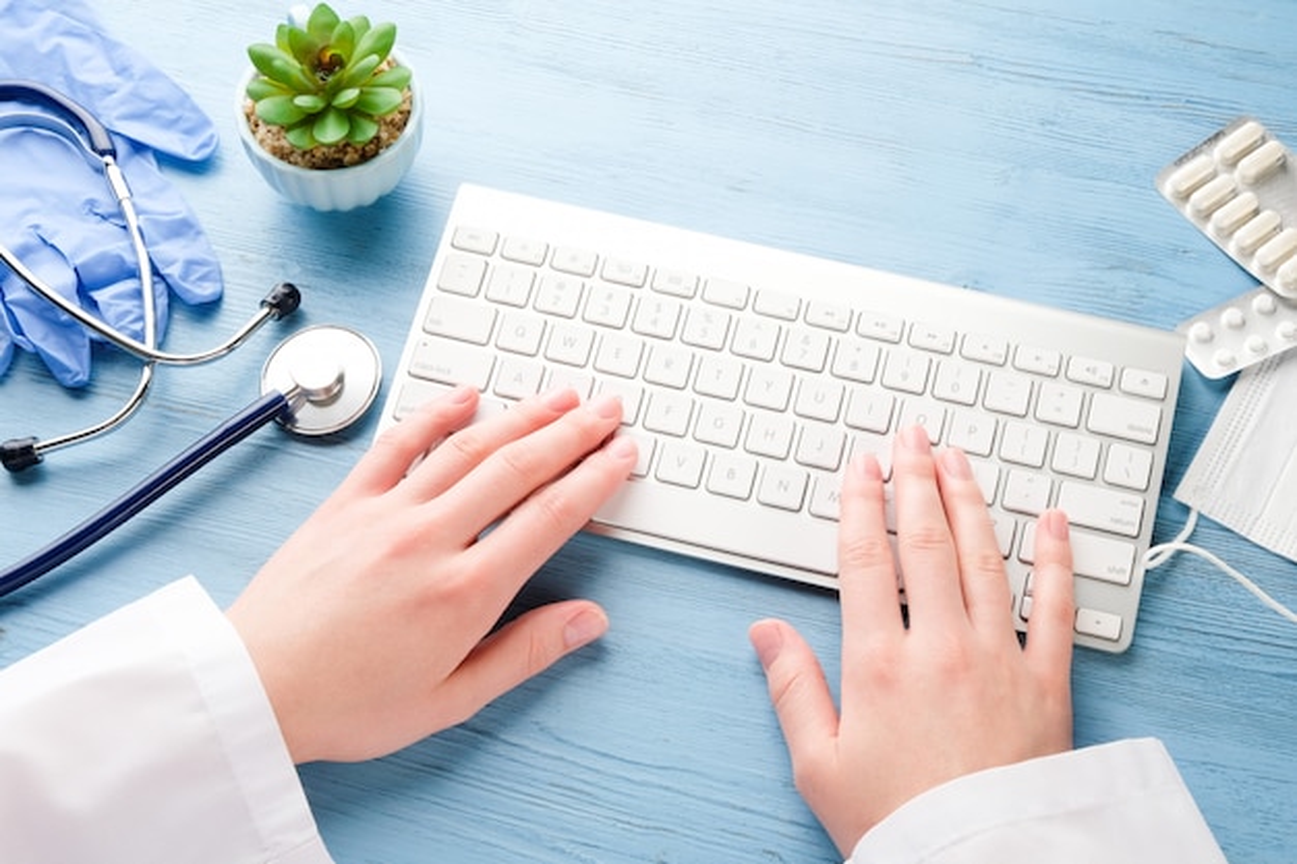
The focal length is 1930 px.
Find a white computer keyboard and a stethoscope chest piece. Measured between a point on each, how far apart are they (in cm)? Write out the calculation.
White computer keyboard: pixel (798, 386), depth: about 70.7 cm
Stethoscope chest piece: pixel (324, 378), depth: about 71.6 cm
Difference across the image: about 17.6 cm
Depth difference = 71.6 - 70.7 = 0.9 cm
Total distance = sqrt(difference across the image^2 + depth difference^2) = sqrt(17.6^2 + 0.9^2) = 17.6 cm
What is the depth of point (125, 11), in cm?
77.7
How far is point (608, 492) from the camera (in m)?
0.69
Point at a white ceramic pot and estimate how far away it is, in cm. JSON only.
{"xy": [334, 179], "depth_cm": 71.4}
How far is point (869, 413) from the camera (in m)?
0.70
